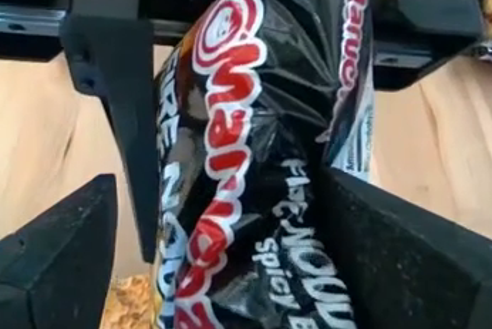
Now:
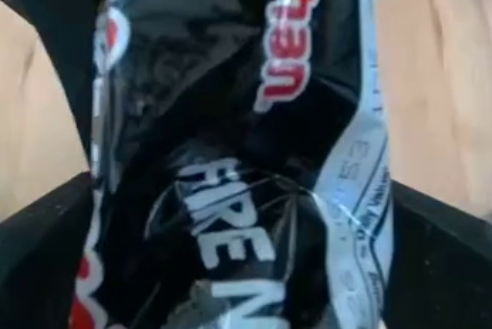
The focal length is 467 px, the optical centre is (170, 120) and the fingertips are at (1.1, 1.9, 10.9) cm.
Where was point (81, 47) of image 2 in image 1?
[145, 107]
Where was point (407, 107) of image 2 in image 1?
[410, 190]
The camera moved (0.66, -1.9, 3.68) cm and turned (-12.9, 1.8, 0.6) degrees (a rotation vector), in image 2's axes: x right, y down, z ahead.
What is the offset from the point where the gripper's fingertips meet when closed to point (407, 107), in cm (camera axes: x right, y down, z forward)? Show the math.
Same point in image 1: (410, 190)
Lens distortion: small
Without the rotation = (410, 190) rotated by (12.9, -1.8, -0.6) degrees = (390, 82)
Shift in y = 82 − 107 = -25 px
Pixels from centre = 82 − 120 = -38 px
Depth = (focal length × move down − pixels from centre × move ahead) / shift = (467 × (-1.9) − (-38) × 3.68) / (-25) = (-887.3 − (-139.84)) / (-25) = -747.46 / (-25) = 29.9 cm
Right of the camera = (x − centre x) × depth / focal length = (407 − 170) × 29.9 / 467 = 15.2 cm
Down from the camera = (y − centre y) × depth / focal length = (107 − 120) × 29.9 / 467 = -0.8 cm
From the fingertips = (right, down, depth) − fingertips = (15.2, -0.8, 29.9) − (1.1, 1.9, 10.9) = (14.1, -2.7, 19.0) cm
If I closed now, would that point be between the fingertips? no
